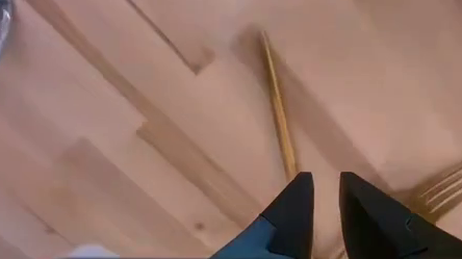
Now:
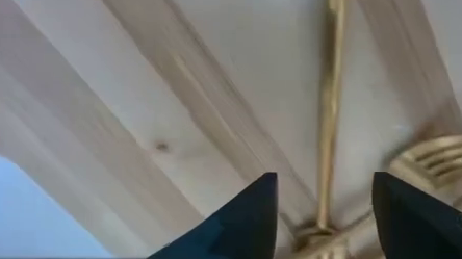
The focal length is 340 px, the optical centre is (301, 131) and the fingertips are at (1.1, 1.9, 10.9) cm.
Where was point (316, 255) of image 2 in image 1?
out of view
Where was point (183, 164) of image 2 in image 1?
[215, 236]
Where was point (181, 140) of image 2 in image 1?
[211, 221]
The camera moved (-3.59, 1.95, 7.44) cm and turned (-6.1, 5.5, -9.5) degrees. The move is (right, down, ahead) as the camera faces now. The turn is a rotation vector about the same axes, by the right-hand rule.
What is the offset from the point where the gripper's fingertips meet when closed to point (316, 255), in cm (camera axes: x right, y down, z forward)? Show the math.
Same point in image 1: out of view, so can't triangulate
Estimated depth ~ 17.8 cm
Right of the camera = (x - centre x) * depth / focal length = (316 - 301) * 17.8 / 340 = 0.8 cm
Down from the camera = (y - centre y) * depth / focal length = (255 - 131) * 17.8 / 340 = 6.5 cm
Offset = (right, down, depth) - fingertips = (0.8, 6.5, 17.8) - (1.1, 1.9, 10.9) = (-0.3, 4.6, 6.9) cm
Between the fingers? no
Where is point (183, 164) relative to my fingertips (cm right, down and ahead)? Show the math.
Same point in image 1: (215, 236)
Lens distortion: small
With the camera's turn undone = (215, 236) rotated by (6.1, -5.5, 9.5) degrees = (169, 182)
Shift in y = 182 - 164 = 18 px
Pixels from centre = 182 - 131 = 51 px
Depth = (focal length * move down - pixels from centre * move ahead) / shift = (340 * 1.95 - 51 * 7.44) / 18 = (663 - 379.44) / 18 = 283.56 / 18 = 15.8 cm
Right of the camera = (x - centre x) * depth / focal length = (183 - 301) * 15.8 / 340 = -5.5 cm
Down from the camera = (y - centre y) * depth / focal length = (164 - 131) * 15.8 / 340 = 1.5 cm
Offset = (right, down, depth) - fingertips = (-5.5, 1.5, 15.8) - (1.1, 1.9, 10.9) = (-6.6, -0.4, 4.9) cm
Between the fingers? no
